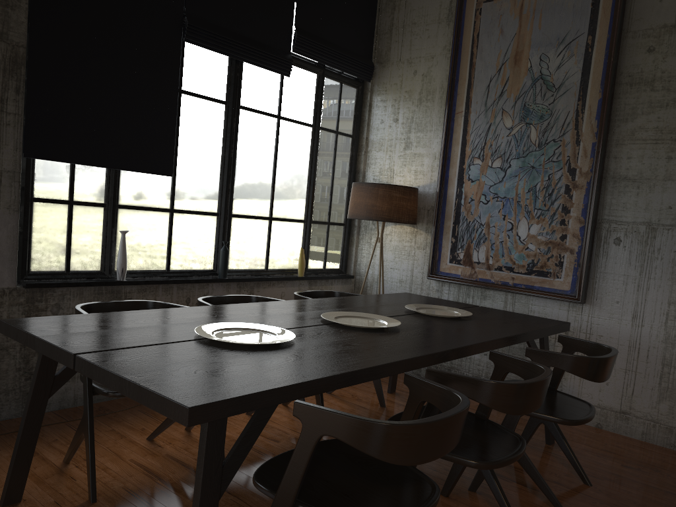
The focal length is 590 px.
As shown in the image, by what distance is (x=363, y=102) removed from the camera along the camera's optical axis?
22.8ft

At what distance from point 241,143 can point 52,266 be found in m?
2.10

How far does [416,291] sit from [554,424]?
2.57 meters

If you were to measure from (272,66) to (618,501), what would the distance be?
4.67 metres

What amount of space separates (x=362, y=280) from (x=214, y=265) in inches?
80.9

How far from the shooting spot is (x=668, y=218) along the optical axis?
16.1 ft

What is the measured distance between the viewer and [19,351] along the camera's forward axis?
13.9 ft

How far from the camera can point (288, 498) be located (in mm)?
2176

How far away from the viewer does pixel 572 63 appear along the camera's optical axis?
5.35m

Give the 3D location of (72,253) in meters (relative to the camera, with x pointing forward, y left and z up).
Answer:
(4.54, 2.06, 0.14)

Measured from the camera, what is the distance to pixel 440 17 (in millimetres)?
6297

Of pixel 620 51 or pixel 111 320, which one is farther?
pixel 620 51

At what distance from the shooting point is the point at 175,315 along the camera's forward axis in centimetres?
351

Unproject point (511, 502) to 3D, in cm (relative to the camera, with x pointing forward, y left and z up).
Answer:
(367, -109, -144)

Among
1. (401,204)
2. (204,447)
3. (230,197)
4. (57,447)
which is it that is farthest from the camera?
(401,204)

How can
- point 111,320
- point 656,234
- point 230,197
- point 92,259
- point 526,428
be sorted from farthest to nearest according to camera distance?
point 230,197
point 656,234
point 92,259
point 526,428
point 111,320

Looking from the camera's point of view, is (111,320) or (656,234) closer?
(111,320)

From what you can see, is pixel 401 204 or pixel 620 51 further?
pixel 401 204

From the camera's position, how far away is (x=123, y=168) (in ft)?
15.4

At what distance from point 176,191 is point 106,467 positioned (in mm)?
2463

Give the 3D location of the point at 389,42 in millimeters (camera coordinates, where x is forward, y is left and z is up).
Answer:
(6729, -596, 2643)

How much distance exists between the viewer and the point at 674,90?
488 cm

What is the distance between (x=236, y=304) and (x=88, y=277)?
138 centimetres
